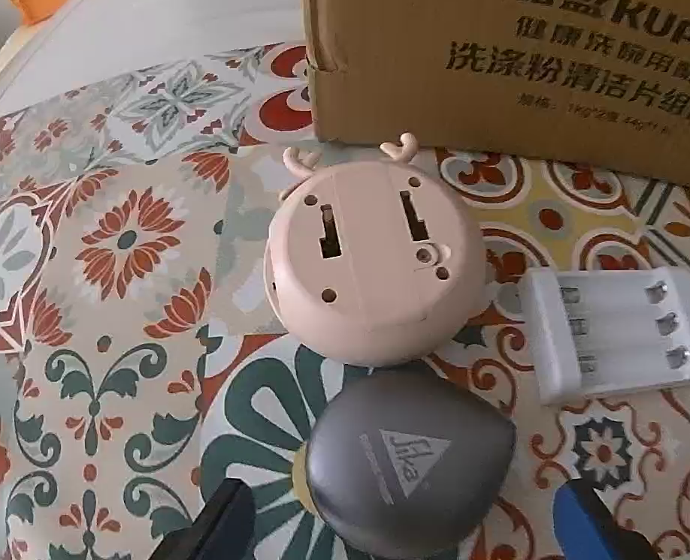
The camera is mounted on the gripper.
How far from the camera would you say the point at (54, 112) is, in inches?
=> It's about 10.2 inches away.
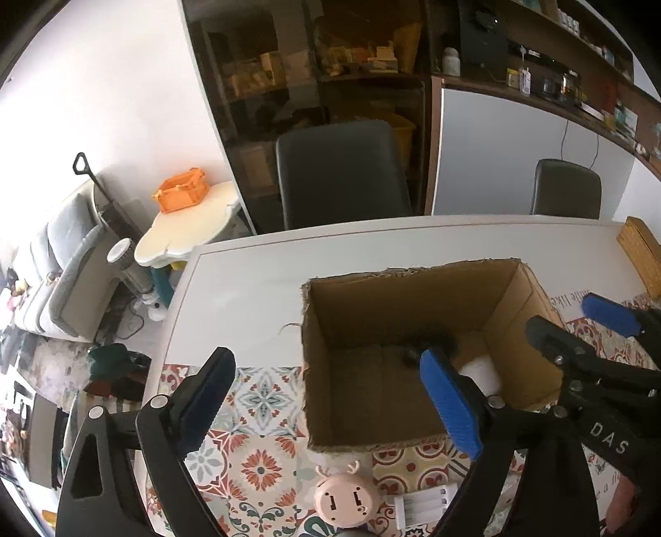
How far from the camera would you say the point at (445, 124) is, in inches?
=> It's about 27.7 inches away.
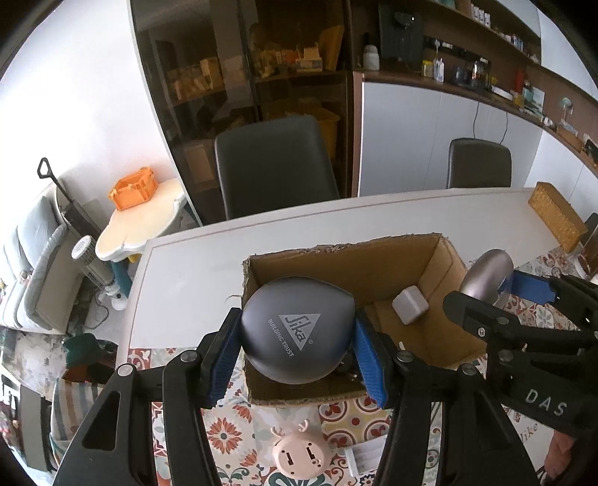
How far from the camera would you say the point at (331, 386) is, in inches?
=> It's about 10.7 inches away.
